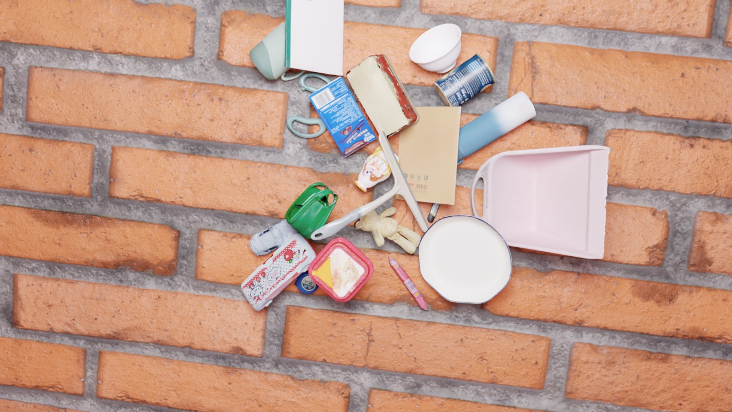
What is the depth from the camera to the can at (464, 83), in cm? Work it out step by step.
Edge pixels: (440, 97), (488, 66)
Physical size across the line of sight ≈ 12.4 cm
Size in the image = √((488 − 440)² + (97 − 66)²) = 57 px
Focal length ≈ 520 px
Distance from the camera = focal length × physical size / size in the image = 520 × 12.4 / 57 = 113.1 cm
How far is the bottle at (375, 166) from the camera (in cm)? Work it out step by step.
Edge pixels: (386, 158), (358, 187)
Physical size across the line of sight ≈ 9.0 cm
Size in the image = √((386 − 358)² + (187 − 158)²) = 40 px
Distance from the camera = focal length × physical size / size in the image = 520 × 9.0 / 40 = 117.0 cm
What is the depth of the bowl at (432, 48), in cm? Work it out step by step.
Edge pixels: (410, 47), (461, 47)
Physical size across the line of sight ≈ 11.0 cm
Size in the image = 461 − 410 = 51 px
Distance from the camera = focal length × physical size / size in the image = 520 × 11.0 / 51 = 112.2 cm
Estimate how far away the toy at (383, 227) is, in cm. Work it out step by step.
Edge pixels: (367, 214), (414, 253)
Physical size across the line of sight ≈ 13.8 cm
Size in the image = √((414 − 367)² + (253 − 214)²) = 61 px
Distance from the camera = focal length × physical size / size in the image = 520 × 13.8 / 61 = 117.6 cm
